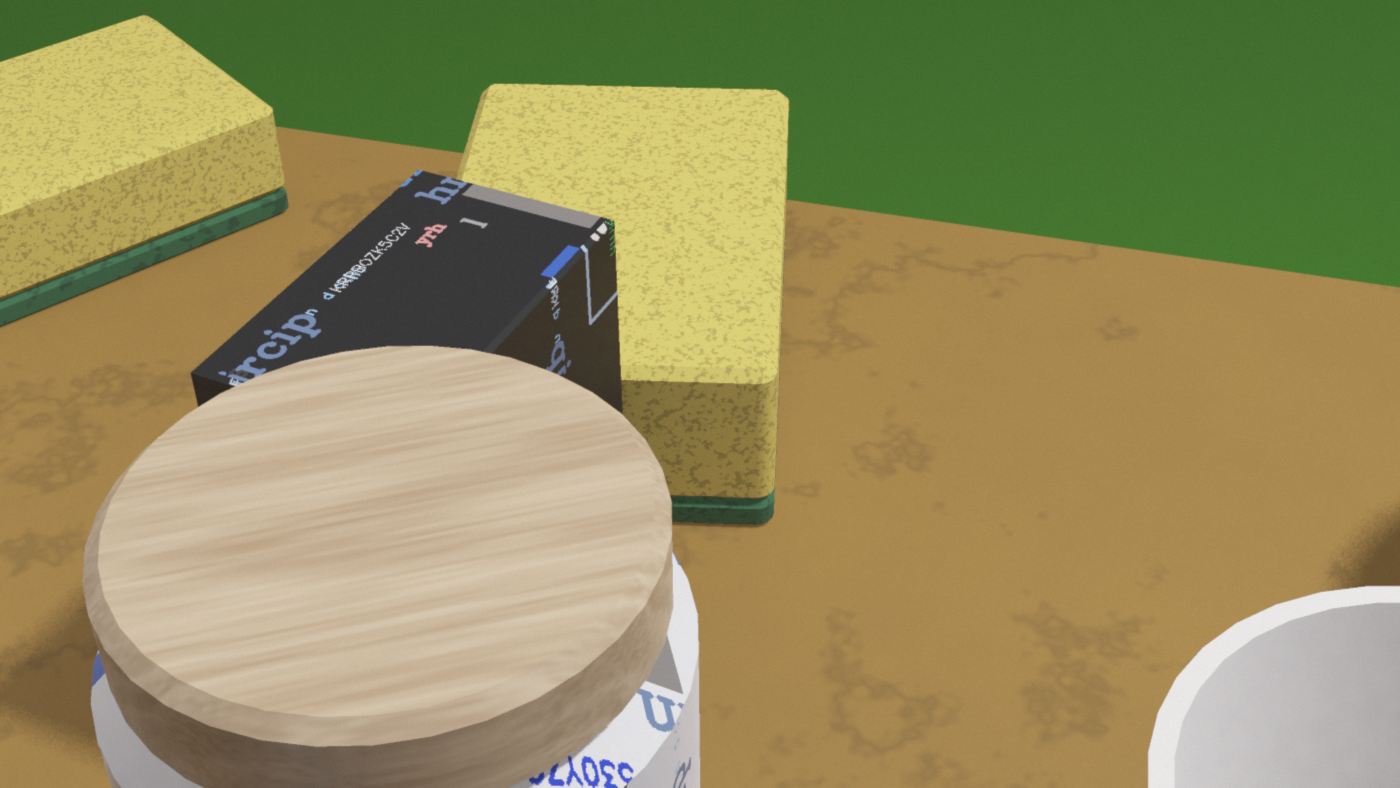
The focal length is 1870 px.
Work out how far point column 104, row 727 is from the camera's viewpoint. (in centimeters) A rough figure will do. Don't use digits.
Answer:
Twenty centimetres.
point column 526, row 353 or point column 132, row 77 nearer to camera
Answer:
Point column 526, row 353.
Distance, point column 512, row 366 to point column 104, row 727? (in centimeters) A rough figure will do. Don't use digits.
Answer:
Six centimetres.
